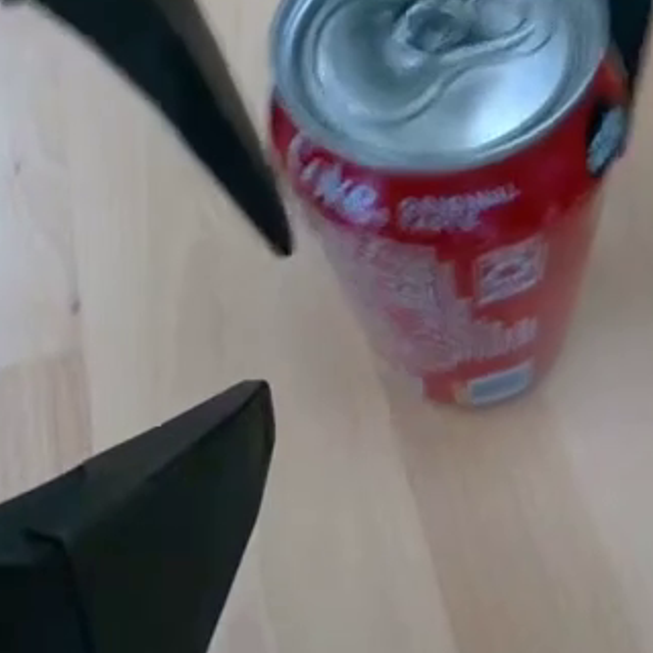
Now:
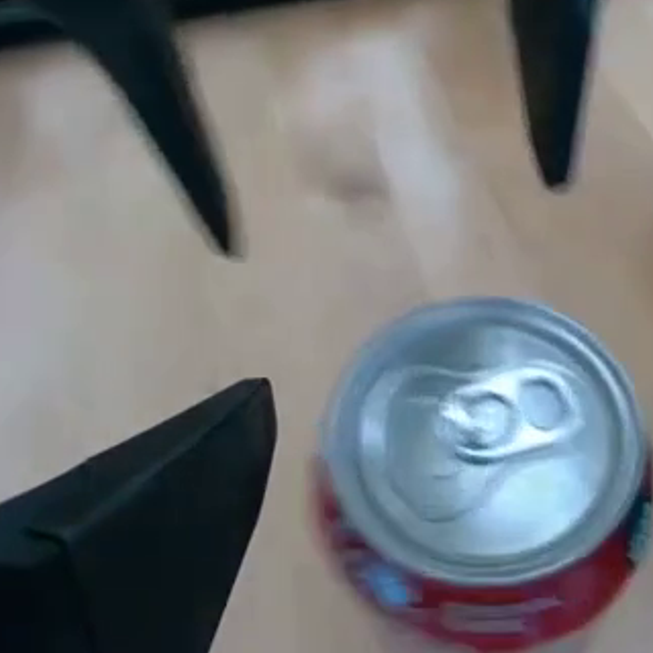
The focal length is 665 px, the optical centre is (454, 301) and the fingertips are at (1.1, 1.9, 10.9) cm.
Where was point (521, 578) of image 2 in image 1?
[478, 161]
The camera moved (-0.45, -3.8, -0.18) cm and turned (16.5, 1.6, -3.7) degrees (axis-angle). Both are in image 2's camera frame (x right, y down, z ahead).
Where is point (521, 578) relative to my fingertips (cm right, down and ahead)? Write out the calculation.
In image 1: (478, 161)
Lens distortion: small
Without the rotation = (478, 161) rotated by (-16.5, -1.6, 3.7) degrees = (462, 356)
Parallax in y = 356 - 578 = -222 px
Pixels from centre = 356 - 301 = 55 px
Depth = (focal length · move down - pixels from centre · move ahead) / parallax = (665 · (-3.8) - 55 · (-0.18)) / (-222) = (-2527 - (-9.9)) / (-222) = -2517.1 / (-222) = 11.3 cm
Right of the camera = (x - centre x) · depth / focal length = (521 - 454) · 11.3 / 665 = 1.1 cm
Down from the camera = (y - centre y) · depth / focal length = (578 - 301) · 11.3 / 665 = 4.7 cm
From the fingertips = (right, down, depth) - fingertips = (1.1, 4.7, 11.3) - (1.1, 1.9, 10.9) = (0.0, 2.8, 0.4) cm
Between the fingers? no
